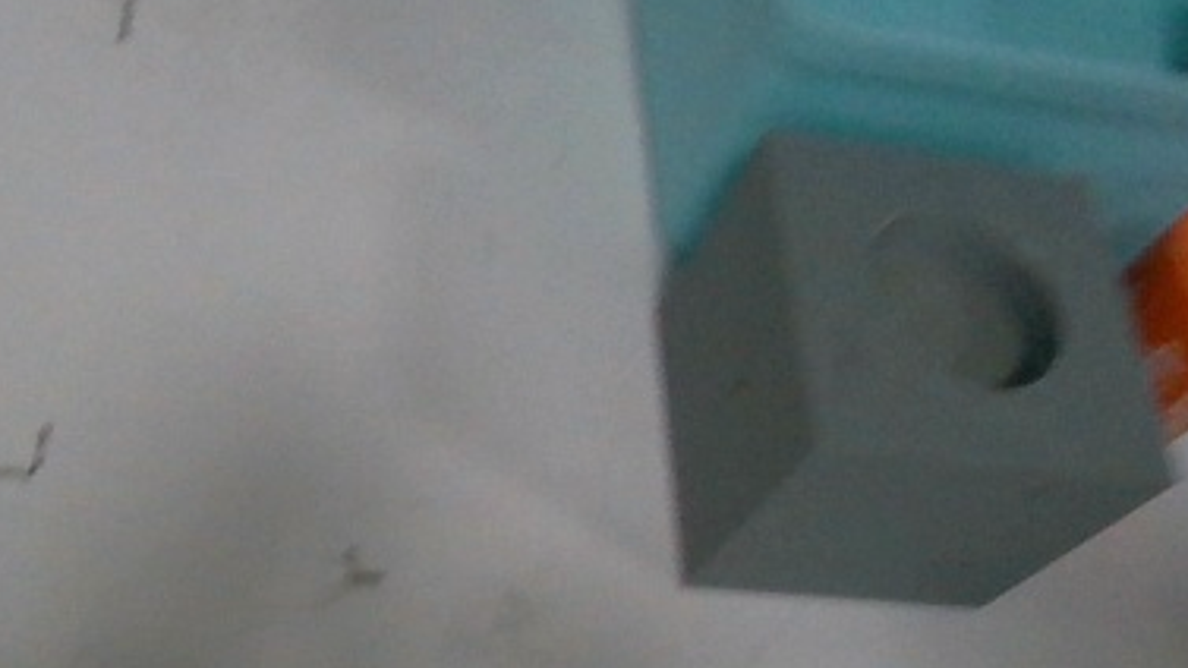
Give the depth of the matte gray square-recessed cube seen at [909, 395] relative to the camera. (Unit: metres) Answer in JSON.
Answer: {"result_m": 0.279}
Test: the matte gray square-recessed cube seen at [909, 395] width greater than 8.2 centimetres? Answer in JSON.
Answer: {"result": true}
